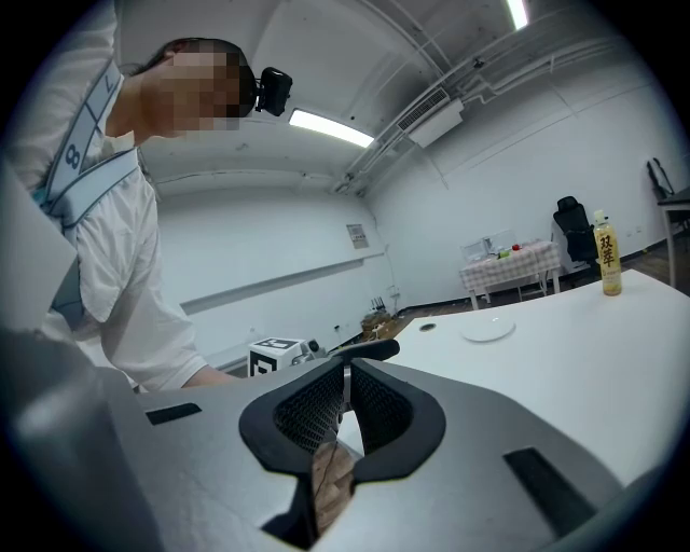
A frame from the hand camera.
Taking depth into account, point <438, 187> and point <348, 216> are 1.85 metres apart.
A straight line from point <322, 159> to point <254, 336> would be 3.09 metres long.
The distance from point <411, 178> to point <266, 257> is 3.01 metres.
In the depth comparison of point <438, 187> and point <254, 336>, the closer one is point <254, 336>.
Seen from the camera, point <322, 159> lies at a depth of 2.49 metres.
